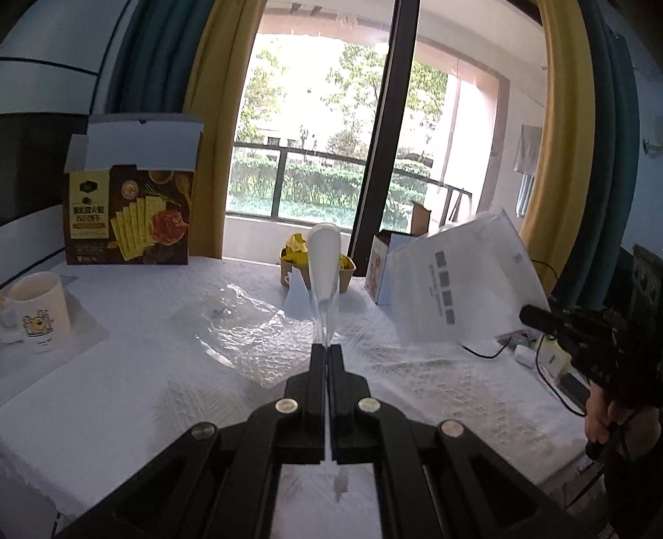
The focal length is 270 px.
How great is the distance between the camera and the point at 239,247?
2.212 metres

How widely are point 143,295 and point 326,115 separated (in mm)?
2189

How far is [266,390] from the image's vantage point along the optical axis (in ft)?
0.936

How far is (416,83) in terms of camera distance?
217.1 centimetres

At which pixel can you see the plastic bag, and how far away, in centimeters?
[461, 282], 23.4 centimeters

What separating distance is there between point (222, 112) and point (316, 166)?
69.39 inches

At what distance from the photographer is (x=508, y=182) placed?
6.281 feet

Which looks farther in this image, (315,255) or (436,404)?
(436,404)

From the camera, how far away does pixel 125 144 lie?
0.449m

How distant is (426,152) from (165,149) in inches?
102.55

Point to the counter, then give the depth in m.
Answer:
(108, 378), 0.215 m

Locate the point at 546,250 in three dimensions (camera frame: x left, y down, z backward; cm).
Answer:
(-64.5, -6.6, -61.7)

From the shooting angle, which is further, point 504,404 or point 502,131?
point 502,131

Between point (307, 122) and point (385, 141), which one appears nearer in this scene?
point (385, 141)

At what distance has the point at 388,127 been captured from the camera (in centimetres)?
72.4

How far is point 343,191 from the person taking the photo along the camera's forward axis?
90.91 inches

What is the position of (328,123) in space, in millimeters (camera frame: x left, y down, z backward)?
(15, -1267, -2096)

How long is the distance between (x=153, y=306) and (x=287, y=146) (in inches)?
81.71

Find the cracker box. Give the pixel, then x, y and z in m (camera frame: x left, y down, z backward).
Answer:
[129, 212], at (0.425, -0.128, -0.446)

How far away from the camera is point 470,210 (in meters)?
2.313
